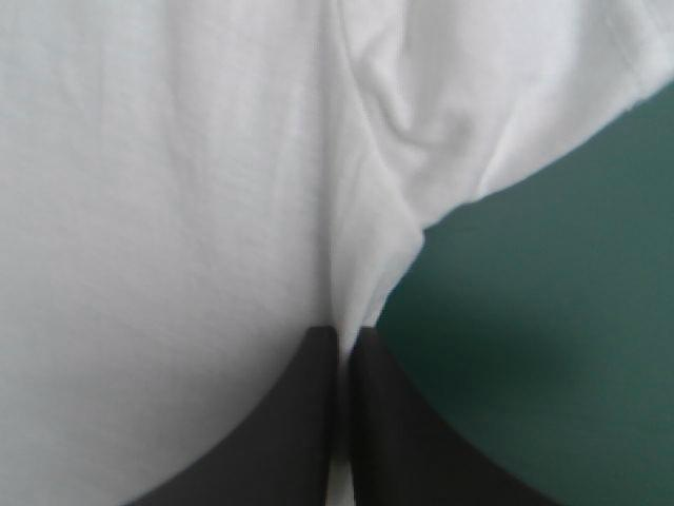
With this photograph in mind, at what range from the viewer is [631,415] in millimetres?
122

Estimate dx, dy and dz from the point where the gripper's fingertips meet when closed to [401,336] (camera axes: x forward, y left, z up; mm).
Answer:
(2, -14, 6)

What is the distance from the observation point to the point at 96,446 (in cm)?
12.8

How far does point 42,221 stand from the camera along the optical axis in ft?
0.40

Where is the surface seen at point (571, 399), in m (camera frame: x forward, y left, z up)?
(0.122, -0.055, -0.040)

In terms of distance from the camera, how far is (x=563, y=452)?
0.12m

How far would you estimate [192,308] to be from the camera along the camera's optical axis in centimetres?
12.3

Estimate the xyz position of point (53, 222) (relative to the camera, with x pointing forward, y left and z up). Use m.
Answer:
(0.123, 0.066, 0.001)

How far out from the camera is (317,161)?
11.8 cm

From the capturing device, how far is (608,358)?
12.0 cm

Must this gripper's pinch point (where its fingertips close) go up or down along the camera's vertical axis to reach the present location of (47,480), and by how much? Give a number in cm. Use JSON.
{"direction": "down", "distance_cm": 2.9}

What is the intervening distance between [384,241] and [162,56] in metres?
0.07

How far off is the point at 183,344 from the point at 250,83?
6.3cm

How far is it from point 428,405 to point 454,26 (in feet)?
0.26

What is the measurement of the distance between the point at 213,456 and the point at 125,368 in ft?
0.21

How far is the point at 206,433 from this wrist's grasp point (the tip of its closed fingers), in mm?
37

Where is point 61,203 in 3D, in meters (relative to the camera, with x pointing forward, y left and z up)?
(0.122, 0.064, 0.006)

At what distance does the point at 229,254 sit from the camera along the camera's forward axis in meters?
0.12

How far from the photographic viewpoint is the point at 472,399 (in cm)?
12.4

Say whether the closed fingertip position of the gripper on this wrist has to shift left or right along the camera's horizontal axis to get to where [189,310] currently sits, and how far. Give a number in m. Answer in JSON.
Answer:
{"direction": "left", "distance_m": 0.036}

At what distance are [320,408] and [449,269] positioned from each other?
0.05 m

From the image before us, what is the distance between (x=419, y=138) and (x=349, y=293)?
0.125ft
